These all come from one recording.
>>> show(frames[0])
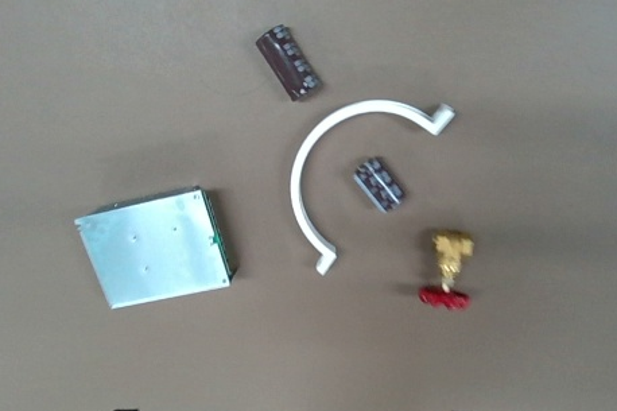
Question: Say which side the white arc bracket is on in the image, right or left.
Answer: right

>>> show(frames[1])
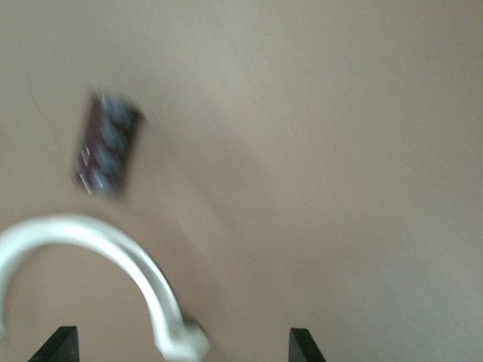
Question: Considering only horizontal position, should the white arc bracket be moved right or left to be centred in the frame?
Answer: right

